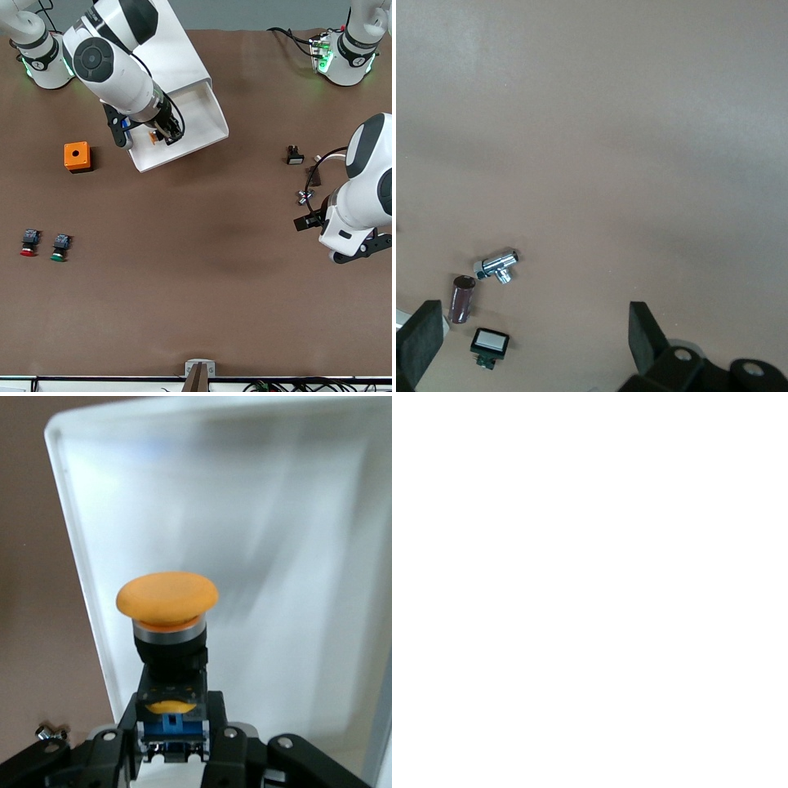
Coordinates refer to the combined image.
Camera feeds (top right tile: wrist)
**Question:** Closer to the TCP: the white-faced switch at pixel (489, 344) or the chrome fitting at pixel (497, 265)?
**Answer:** Comparing distances from the fingertips to the white-faced switch at pixel (489, 344) and to the chrome fitting at pixel (497, 265), the shorter one belongs to the chrome fitting.

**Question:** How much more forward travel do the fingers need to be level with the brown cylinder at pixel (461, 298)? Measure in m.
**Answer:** Moving straight along its axis, the tool tip reaches the level of the brown cylinder at pixel (461, 298) after 0.253 m.

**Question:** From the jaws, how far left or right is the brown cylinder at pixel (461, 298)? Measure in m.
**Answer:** Centering the tool tip on the brown cylinder at pixel (461, 298) calls for a sideways translation of 0.116 m left.

